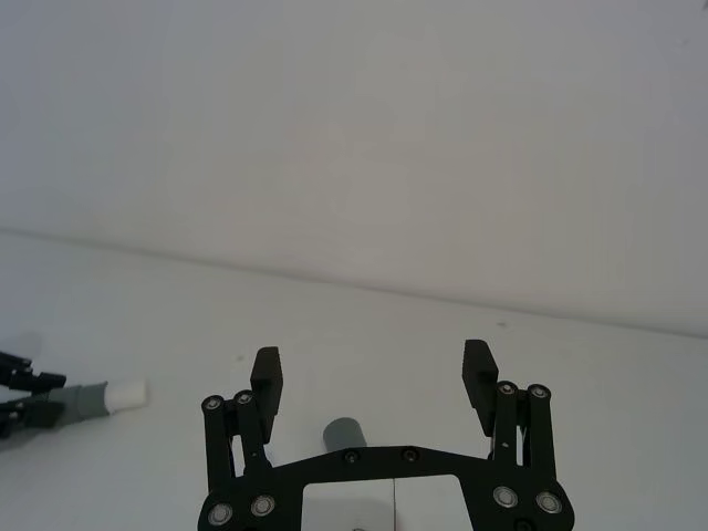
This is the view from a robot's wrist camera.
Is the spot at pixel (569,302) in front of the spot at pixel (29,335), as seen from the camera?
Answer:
No
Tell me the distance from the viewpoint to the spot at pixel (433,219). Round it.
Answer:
Approximately 47 cm
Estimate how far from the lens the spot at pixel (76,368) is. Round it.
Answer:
Approximately 37 cm
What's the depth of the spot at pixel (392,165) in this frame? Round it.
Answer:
Approximately 45 cm
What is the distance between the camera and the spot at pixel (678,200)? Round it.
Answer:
Approximately 41 cm
